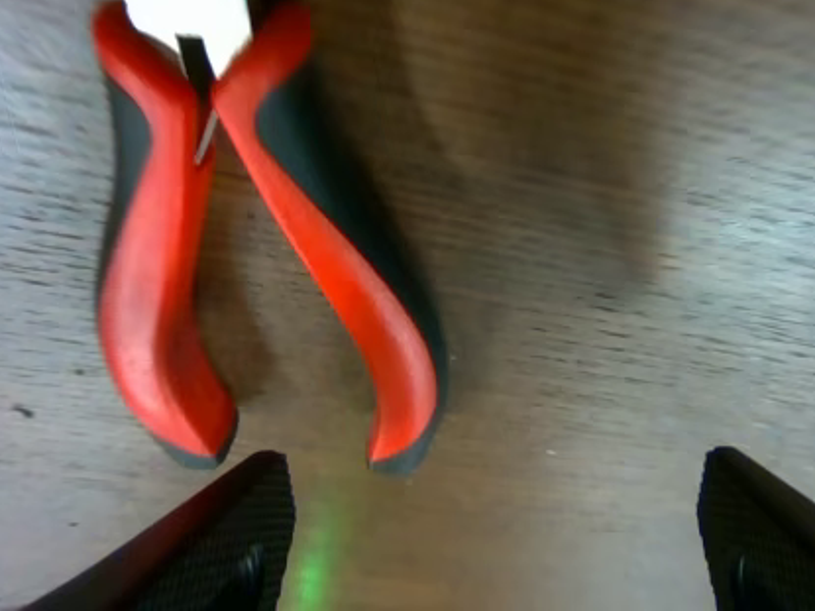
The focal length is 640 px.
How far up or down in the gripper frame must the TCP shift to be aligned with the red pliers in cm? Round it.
Approximately 5 centimetres up.
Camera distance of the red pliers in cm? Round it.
Roughly 7 centimetres.
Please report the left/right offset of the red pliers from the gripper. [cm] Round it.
It's 2 centimetres to the left.
